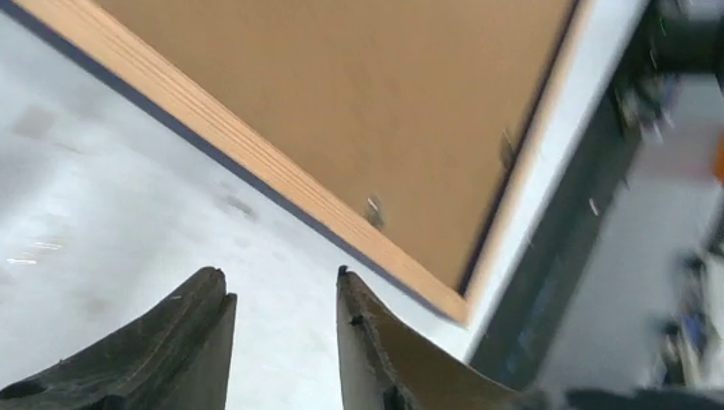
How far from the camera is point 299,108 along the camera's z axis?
10.33 inches

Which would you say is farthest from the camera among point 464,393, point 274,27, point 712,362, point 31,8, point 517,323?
point 712,362

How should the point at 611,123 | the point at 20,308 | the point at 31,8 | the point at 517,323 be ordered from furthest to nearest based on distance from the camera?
the point at 611,123 > the point at 517,323 > the point at 20,308 > the point at 31,8

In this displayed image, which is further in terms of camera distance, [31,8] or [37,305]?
[37,305]

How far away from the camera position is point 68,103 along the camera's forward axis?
188 mm

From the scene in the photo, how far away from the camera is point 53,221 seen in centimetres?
19.1

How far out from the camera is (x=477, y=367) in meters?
0.461

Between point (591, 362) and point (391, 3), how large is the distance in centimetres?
53.4

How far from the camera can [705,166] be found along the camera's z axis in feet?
3.036

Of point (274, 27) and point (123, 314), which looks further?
point (274, 27)

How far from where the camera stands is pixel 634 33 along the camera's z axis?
1.930ft

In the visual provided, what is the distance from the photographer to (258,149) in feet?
0.794

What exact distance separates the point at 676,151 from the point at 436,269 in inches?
21.43

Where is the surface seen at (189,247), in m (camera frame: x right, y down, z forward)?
(-0.072, 0.018, 0.236)

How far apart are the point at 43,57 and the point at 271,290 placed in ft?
0.477

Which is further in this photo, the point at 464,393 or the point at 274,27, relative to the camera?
the point at 274,27

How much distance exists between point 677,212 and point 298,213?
732 mm

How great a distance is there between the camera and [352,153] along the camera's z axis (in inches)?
11.58

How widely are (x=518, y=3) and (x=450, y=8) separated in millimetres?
80

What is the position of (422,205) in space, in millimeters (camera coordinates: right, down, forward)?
(34, 1, 350)

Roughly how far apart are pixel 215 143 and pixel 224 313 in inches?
3.97

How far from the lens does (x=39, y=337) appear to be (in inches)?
7.60

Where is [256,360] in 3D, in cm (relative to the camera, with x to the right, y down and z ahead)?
(-5.2, 7.6, 27.8)
